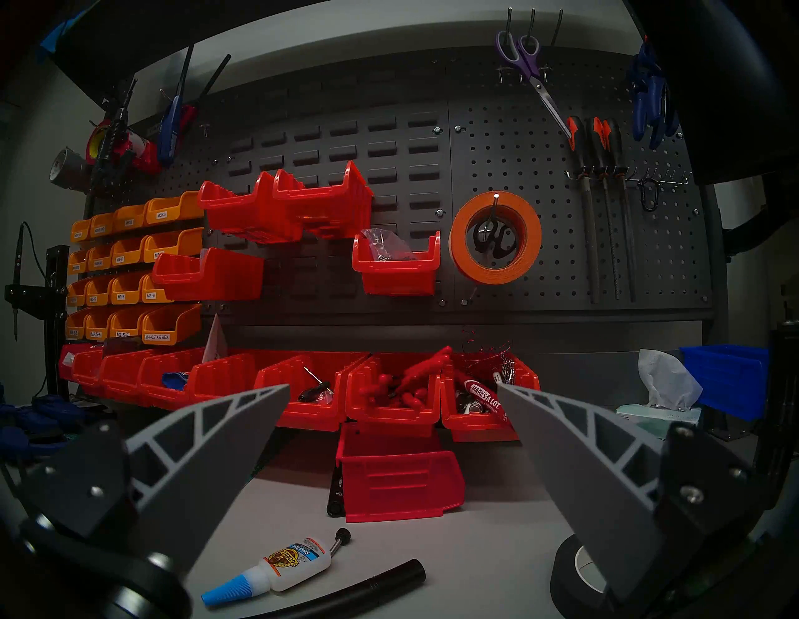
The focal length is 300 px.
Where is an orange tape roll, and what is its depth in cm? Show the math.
Location: (514, 211)
Edge pixels: (449, 238), (541, 238)
Span in the image = 541 - 449 = 92 px
Physical span: about 11.4 cm
Depth = focal length * physical span / span in the image = 300 * 11.4 / 92 = 37.2 cm
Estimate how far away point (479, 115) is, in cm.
49.8
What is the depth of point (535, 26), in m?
0.583
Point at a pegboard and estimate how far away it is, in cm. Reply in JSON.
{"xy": [384, 112], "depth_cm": 52.5}
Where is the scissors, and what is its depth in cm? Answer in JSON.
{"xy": [525, 61], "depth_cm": 40.2}
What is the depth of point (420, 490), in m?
0.308
